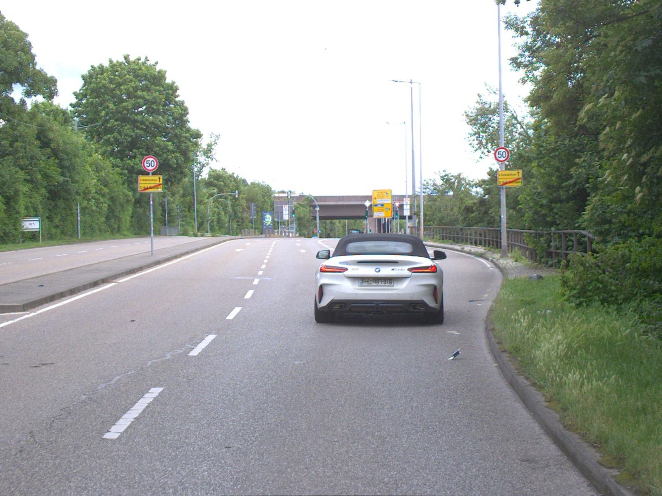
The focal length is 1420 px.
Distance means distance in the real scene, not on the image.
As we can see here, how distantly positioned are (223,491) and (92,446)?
166 cm

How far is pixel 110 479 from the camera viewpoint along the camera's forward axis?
8113 millimetres

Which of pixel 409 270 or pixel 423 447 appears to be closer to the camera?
pixel 423 447

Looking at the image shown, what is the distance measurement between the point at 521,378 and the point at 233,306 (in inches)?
367

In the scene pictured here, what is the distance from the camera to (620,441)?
326 inches

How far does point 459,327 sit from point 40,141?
62.6 meters

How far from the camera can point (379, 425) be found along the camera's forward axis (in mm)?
10147

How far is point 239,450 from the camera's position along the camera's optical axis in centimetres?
908

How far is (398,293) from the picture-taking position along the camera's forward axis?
19.2 m

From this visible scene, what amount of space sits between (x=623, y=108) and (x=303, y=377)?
446 centimetres

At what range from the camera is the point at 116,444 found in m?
9.25

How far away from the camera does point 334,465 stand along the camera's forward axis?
28.2 ft

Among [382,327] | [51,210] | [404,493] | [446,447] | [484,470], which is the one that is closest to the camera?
[404,493]

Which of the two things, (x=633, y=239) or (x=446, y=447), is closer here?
(x=446, y=447)

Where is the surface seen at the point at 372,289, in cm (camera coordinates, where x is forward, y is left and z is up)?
(1918, -56, -56)

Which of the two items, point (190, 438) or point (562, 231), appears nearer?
point (190, 438)

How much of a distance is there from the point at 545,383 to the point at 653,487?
4.48 meters

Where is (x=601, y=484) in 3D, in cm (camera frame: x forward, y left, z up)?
(796, -152, -132)

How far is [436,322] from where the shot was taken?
1905cm

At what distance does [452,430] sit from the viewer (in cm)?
995

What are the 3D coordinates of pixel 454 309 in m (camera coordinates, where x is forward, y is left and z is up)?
(21.22, -1.85, -0.91)

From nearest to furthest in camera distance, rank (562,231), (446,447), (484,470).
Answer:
(484,470)
(446,447)
(562,231)

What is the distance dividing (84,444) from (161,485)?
143 cm
